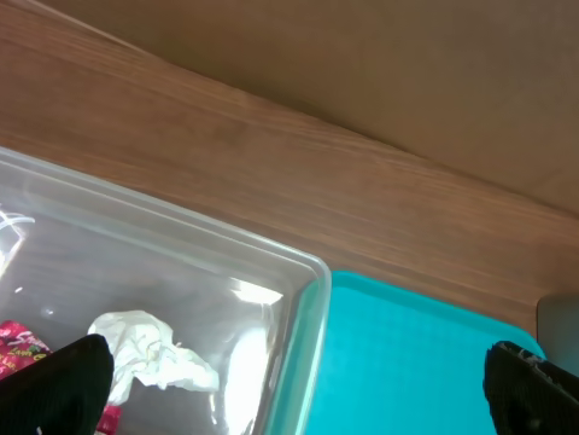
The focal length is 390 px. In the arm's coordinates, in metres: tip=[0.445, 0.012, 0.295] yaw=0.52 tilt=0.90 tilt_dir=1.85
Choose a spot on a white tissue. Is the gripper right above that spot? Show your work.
White tissue: pixel (150, 360)
Where the gripper would land: (207, 378)
Error right in the picture ≈ -0.049 m
Error up in the picture ≈ 0.012 m
Picture right, in the arm's axes = (cos(yaw), sin(yaw)) = (cos(0.52), sin(0.52)) = (0.868, 0.497)
Picture up, in the arm's axes = (-sin(yaw), cos(yaw)) = (-0.497, 0.868)
Move = error right × picture right + error up × picture up = -0.049 × (0.868, 0.497) + 0.012 × (-0.497, 0.868) = (-0.048, -0.014) m
Goal = tip + move = (0.445, 0.012) + (-0.048, -0.014) = (0.397, -0.002) m
Length of the move = √((-0.048)² + (-0.014)²) = 0.050 m
Lined up (within 0.02 m)? 0.050 ≥ 0.02, so no
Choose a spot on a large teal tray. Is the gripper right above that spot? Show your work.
Large teal tray: pixel (408, 344)
Where the gripper would land: (207, 378)
Error right in the picture ≈ 0.212 m
Error up in the picture ≈ 0.036 m
Picture right, in the arm's axes = (cos(yaw), sin(yaw)) = (cos(0.52), sin(0.52)) = (0.868, 0.497)
Picture up, in the arm's axes = (-sin(yaw), cos(yaw)) = (-0.497, 0.868)
Move = error right × picture right + error up × picture up = 0.212 × (0.868, 0.497) + 0.036 × (-0.497, 0.868) = (0.166, 0.137) m
Goal = tip + move = (0.445, 0.012) + (0.166, 0.137) = (0.611, 0.149) m
Length of the move = √(0.166² + 0.137²) = 0.215 m
Lined up (within 0.02 m)? 0.215 ≥ 0.02, so no
